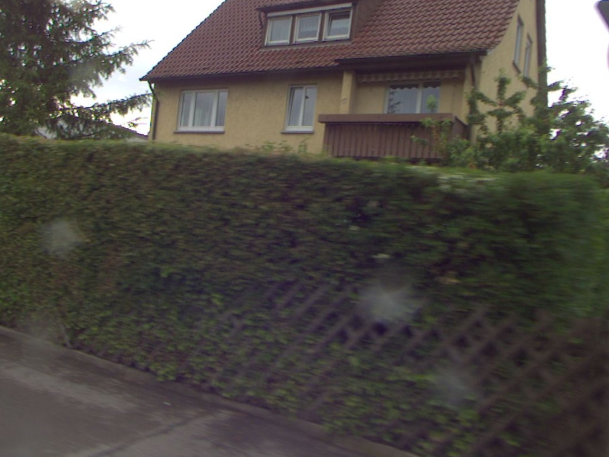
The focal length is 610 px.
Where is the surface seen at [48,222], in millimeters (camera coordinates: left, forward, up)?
(2525, 5788, 54)

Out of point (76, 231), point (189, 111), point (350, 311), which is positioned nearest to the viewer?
point (350, 311)

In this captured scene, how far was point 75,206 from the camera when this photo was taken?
5.59 m

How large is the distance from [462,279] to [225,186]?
189 centimetres

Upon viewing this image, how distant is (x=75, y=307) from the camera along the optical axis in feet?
18.3

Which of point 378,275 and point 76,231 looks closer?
point 378,275

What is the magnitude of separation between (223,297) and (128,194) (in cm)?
133

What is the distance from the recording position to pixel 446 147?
14.1 metres

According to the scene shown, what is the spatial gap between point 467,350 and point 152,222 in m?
2.76

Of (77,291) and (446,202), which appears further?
(77,291)

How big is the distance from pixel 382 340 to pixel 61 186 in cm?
342

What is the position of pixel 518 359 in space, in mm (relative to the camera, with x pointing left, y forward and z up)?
(-1302, 3858, -777)

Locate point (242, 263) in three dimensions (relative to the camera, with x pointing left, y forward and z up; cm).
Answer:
(49, 473, -26)

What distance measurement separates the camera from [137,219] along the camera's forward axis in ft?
17.1

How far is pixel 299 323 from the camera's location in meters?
4.46

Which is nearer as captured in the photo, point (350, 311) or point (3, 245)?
point (350, 311)

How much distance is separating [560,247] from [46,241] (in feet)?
14.9

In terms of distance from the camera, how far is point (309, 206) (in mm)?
4488

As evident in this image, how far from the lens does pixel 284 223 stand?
4.53 meters

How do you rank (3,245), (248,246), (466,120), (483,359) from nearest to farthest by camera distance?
(483,359) → (248,246) → (3,245) → (466,120)

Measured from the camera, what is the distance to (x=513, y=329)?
3.84 meters

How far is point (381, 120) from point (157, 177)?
11.5 metres

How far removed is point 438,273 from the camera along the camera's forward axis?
13.3 ft
